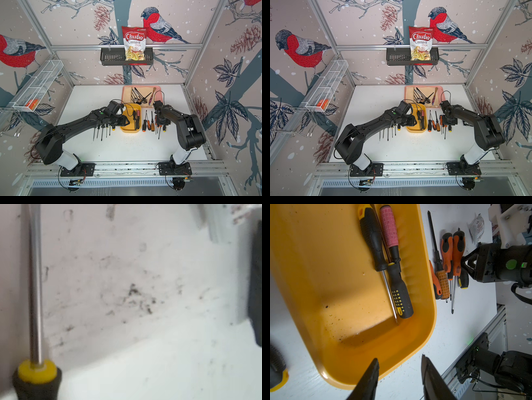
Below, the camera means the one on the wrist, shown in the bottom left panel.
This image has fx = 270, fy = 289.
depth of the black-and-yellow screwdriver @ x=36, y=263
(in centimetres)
8.7 cm
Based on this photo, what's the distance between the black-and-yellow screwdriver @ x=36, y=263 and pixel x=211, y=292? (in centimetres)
8.7 cm
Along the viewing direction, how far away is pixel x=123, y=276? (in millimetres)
115 mm
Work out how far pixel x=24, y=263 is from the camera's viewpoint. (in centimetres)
9.0 cm
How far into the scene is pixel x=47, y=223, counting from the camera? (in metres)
0.090 m
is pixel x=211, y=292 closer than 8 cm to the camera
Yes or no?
no
